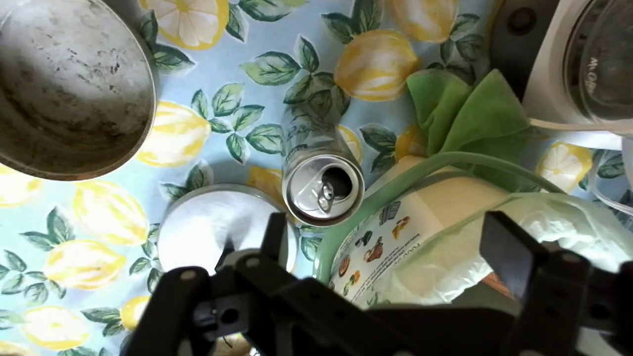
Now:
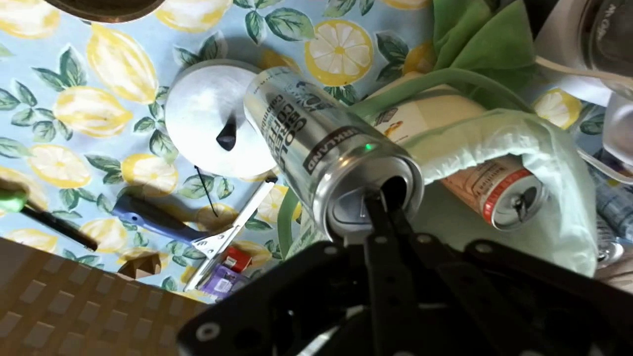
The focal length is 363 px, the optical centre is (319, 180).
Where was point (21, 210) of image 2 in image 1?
out of view
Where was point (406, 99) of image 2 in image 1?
[406, 190]
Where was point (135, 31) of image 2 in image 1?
[118, 177]
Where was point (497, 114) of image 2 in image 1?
[514, 200]
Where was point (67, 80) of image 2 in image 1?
[55, 238]
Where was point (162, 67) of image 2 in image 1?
[151, 205]
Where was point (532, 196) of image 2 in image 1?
hidden
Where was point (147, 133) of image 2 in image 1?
[143, 274]
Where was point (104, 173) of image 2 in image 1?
[103, 325]
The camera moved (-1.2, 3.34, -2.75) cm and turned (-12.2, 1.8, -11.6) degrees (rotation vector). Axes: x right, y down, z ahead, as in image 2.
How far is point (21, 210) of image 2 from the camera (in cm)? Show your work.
Same point in image 1: out of view, so can't triangulate
Depth ≈ 51.9 cm
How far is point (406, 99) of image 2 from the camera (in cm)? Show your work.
Same point in image 1: (406, 190)
Lens distortion: small
Without the rotation = (406, 190) rotated by (12.2, -1.8, 11.6) degrees = (399, 129)
Parallax in y = 129 - 99 = 30 px
Pixels from centre = 129 - 180 = -51 px
Depth = (focal length × move down - pixels from centre × move ahead) / parallax = (363 × 3.34 - (-51) × (-2.75)) / 30 = (1212.42 - 140.25) / 30 = 1072.17 / 30 = 35.7 cm
